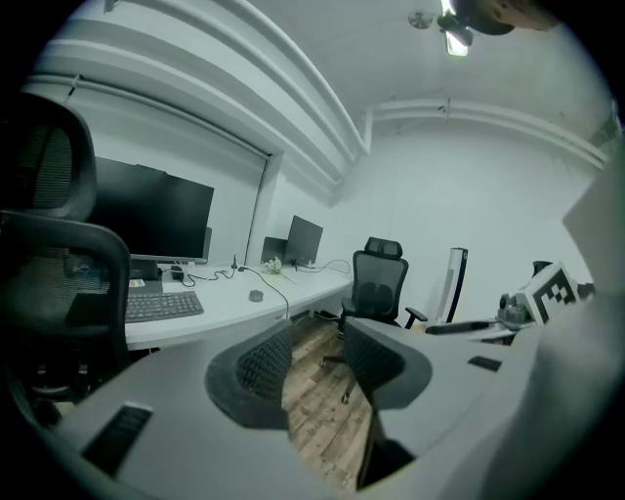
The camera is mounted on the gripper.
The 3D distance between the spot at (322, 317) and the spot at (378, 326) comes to 2.0 m.
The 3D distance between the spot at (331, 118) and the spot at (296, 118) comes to 0.7 m.
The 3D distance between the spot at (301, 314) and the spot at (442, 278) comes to 1.8 m.
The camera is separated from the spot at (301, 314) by 1.8 m.
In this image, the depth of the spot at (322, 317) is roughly 1.9 m.
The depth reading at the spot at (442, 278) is 1.3 m.
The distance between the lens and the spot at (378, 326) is 0.1 m.
